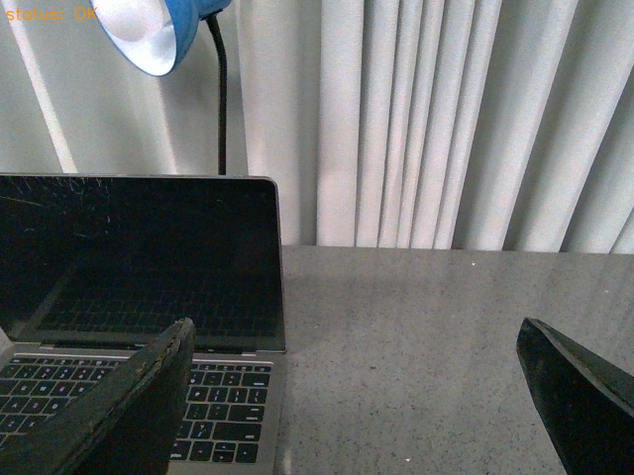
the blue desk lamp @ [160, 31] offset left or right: Left by 15.3 centimeters
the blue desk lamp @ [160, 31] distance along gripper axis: 33.1 centimeters
